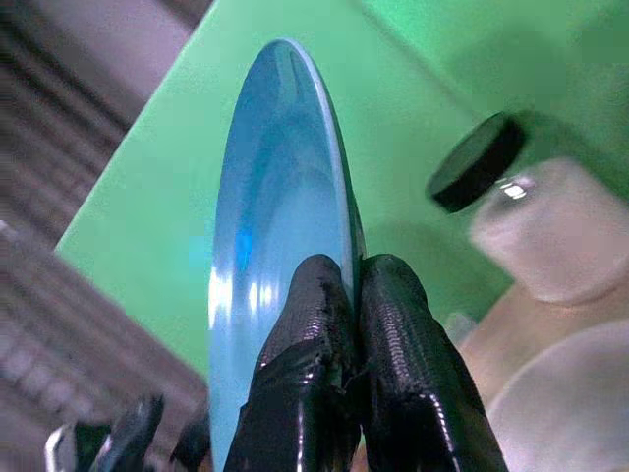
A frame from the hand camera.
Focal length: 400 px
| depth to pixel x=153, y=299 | 0.519m |
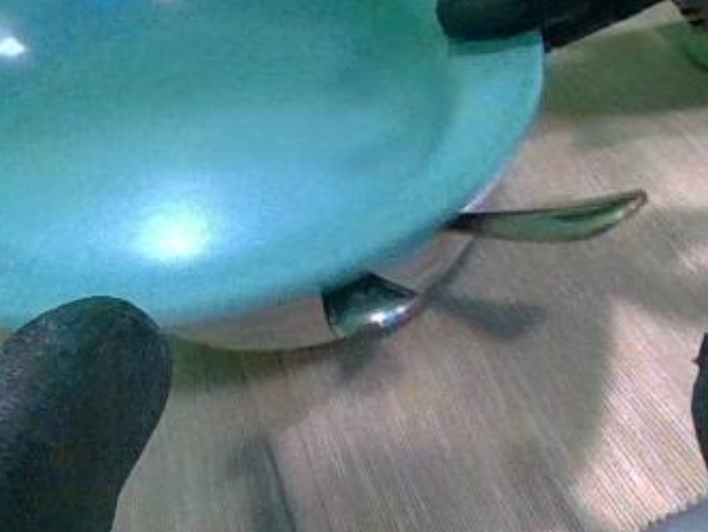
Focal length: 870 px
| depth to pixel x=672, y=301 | 0.274m |
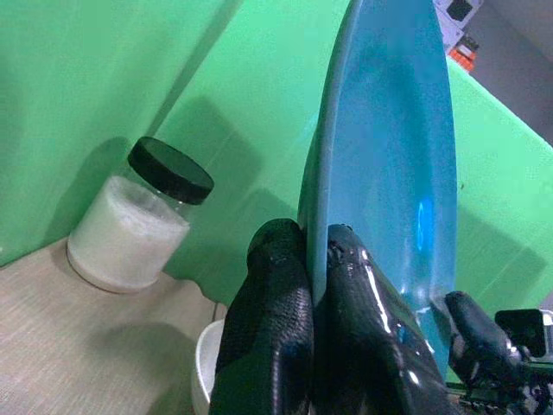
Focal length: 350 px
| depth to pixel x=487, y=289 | 0.560m |
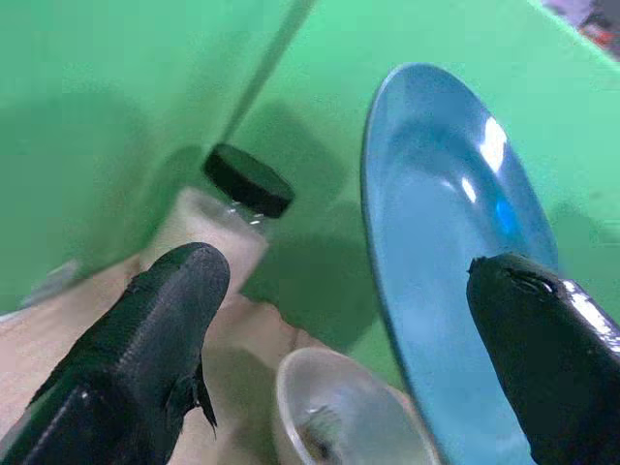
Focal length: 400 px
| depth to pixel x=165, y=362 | 0.069m |
